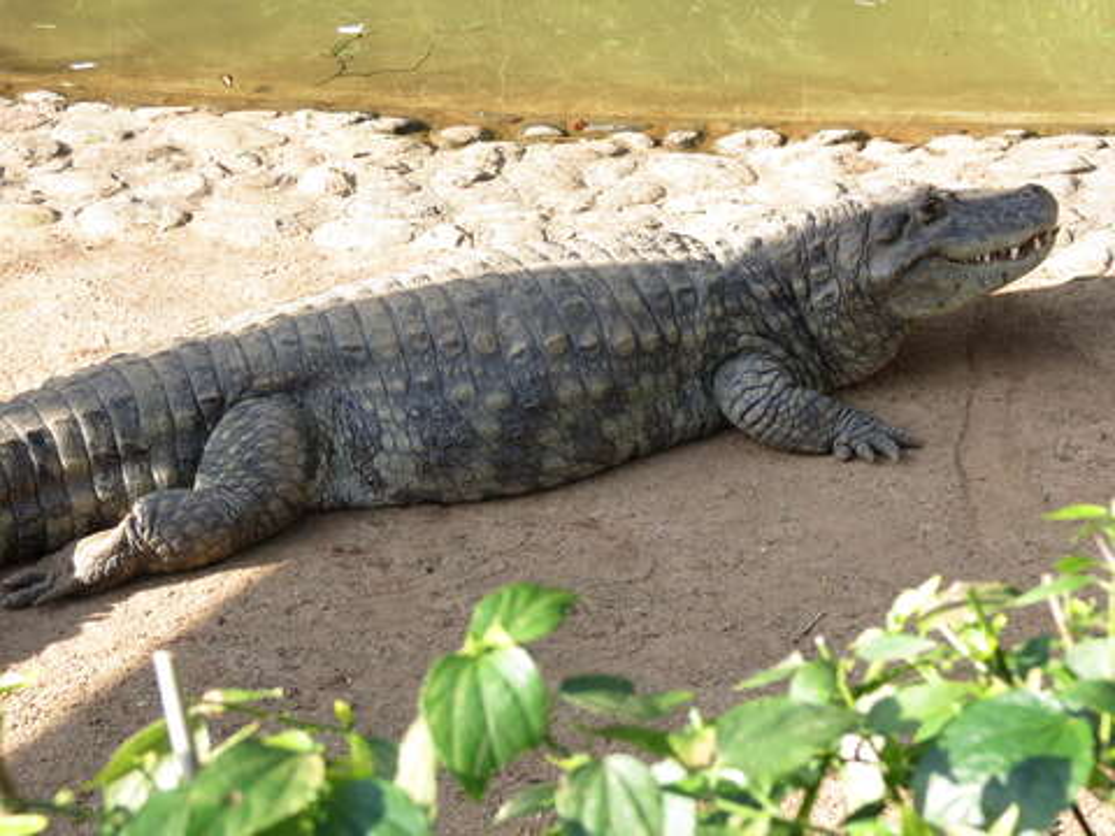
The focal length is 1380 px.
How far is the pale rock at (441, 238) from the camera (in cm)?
659.8
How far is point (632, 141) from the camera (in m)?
7.875
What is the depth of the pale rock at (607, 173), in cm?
735.7
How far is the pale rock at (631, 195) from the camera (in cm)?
701.2
